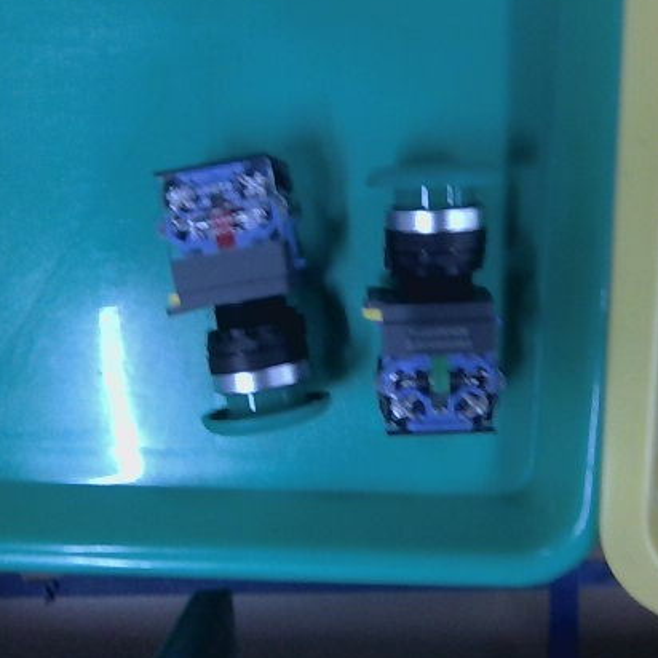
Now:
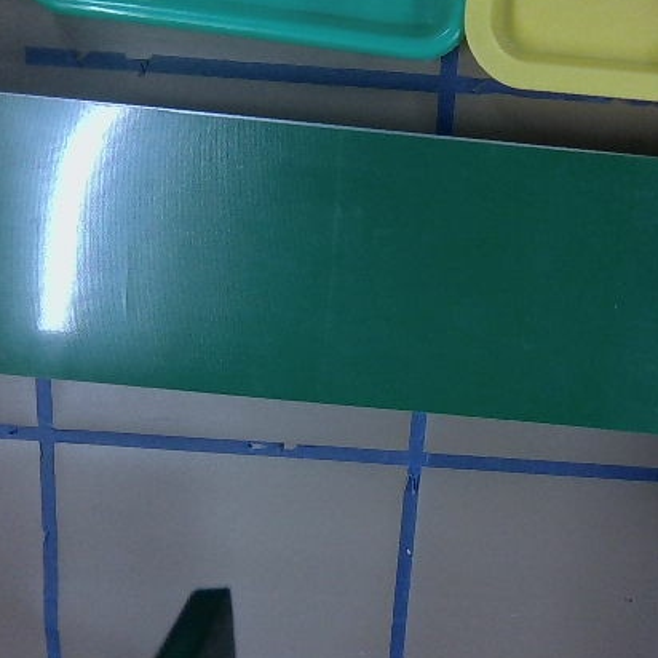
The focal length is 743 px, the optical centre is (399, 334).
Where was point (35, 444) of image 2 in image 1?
out of view
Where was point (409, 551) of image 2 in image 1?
out of view
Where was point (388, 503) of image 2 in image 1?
out of view
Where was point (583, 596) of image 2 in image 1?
out of view
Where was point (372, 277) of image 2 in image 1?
out of view
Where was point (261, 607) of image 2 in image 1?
out of view
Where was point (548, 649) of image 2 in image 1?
out of view
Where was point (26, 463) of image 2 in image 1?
out of view
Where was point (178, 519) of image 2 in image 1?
out of view
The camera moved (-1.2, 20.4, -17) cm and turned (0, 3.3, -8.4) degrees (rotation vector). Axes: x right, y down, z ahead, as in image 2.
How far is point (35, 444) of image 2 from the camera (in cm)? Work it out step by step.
In image 1: out of view, so can't triangulate
Estimated depth ≈ 49.4 cm
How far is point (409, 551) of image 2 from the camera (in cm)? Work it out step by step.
In image 1: out of view, so can't triangulate
Estimated depth ≈ 51.1 cm
